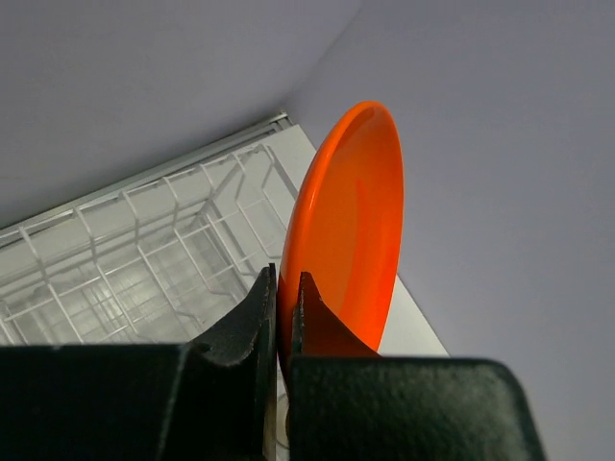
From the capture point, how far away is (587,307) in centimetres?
54.3

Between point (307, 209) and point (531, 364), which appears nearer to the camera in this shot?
point (307, 209)

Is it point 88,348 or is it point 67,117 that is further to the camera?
point 67,117

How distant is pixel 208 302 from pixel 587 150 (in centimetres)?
55.2

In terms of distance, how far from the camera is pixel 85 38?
0.292 m

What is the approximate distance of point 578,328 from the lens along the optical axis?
56.7 centimetres

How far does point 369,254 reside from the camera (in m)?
0.234

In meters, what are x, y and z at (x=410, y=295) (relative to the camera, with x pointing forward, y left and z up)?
(0.795, -0.221, -0.132)

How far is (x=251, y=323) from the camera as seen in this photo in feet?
0.302

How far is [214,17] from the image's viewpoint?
0.365 meters

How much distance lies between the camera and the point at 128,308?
521 mm

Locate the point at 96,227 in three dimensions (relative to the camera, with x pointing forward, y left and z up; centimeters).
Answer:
(52.8, 29.6, 0.8)

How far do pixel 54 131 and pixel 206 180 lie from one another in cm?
27.8

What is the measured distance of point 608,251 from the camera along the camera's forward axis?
491mm

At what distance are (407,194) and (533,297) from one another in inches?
10.25

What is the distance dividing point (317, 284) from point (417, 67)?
48.0 cm

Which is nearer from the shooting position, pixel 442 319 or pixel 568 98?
pixel 568 98

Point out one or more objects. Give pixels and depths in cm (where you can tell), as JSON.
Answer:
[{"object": "glossy orange plate", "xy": [351, 222], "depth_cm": 21.4}, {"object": "white wire dish rack", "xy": [144, 250]}]
